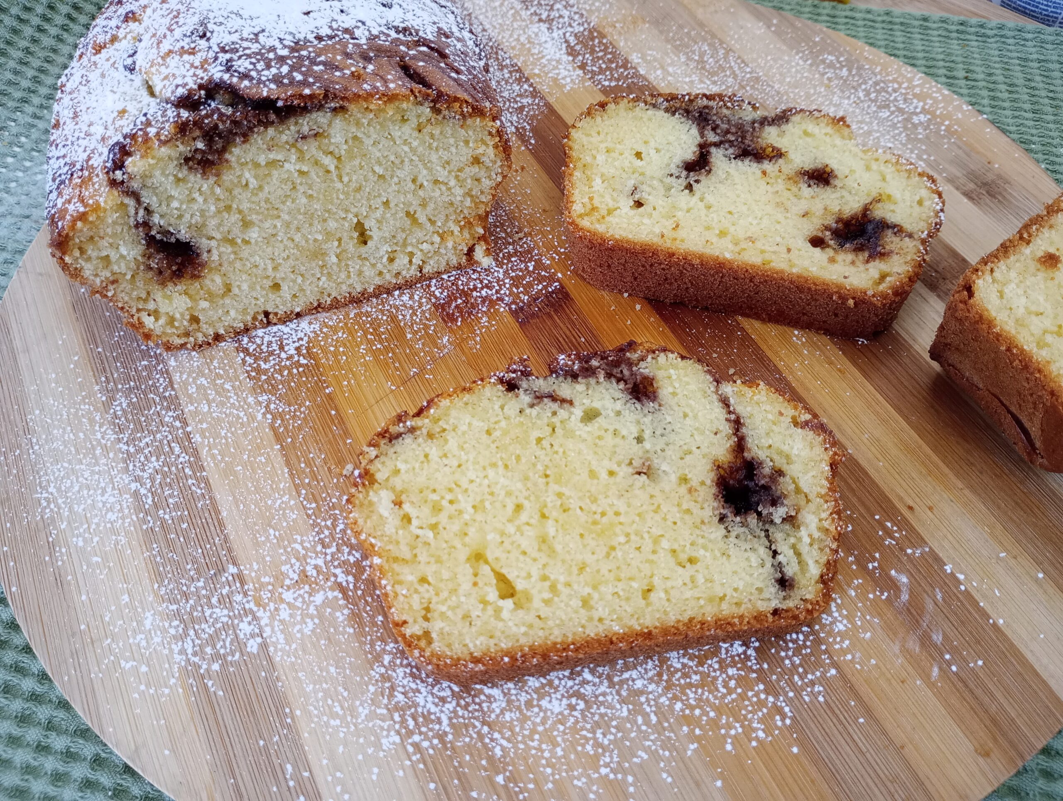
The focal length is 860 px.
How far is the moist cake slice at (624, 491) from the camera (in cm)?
19.9
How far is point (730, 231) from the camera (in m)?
0.238
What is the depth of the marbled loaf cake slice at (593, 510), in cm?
19.9
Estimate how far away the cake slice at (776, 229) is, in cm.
24.8
